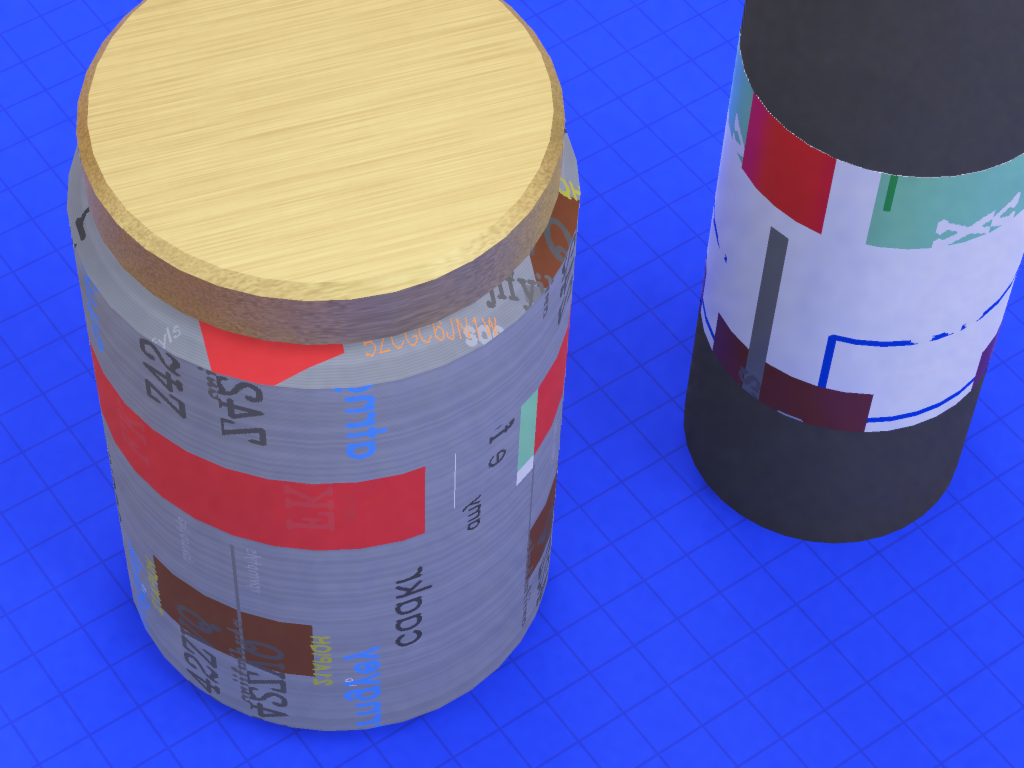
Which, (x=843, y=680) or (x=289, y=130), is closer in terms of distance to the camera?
(x=289, y=130)

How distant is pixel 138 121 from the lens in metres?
0.399

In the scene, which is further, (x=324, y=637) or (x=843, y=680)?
(x=843, y=680)

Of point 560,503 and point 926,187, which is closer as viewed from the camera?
point 926,187

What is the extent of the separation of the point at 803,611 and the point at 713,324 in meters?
0.064

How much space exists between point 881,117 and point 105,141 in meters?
0.129

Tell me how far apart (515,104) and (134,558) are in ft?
0.418

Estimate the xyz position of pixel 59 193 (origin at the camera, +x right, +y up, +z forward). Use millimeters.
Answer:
(-104, 44, 570)

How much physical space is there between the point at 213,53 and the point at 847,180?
0.366 ft

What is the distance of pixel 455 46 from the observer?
0.411m

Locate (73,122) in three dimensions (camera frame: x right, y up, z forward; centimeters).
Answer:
(-10.3, 6.1, 58.3)

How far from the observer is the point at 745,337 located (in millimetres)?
481

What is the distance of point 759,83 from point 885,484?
4.16 inches

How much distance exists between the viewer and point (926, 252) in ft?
1.455

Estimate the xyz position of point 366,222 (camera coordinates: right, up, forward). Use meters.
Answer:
(-0.023, 0.025, 0.388)

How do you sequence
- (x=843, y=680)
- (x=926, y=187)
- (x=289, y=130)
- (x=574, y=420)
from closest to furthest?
1. (x=289, y=130)
2. (x=926, y=187)
3. (x=843, y=680)
4. (x=574, y=420)

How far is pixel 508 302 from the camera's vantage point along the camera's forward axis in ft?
1.318

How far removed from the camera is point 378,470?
0.413m

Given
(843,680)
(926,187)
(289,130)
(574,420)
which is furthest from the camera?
(574,420)

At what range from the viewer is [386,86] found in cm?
40.5

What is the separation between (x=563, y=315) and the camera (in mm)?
427

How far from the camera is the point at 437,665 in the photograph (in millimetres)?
472
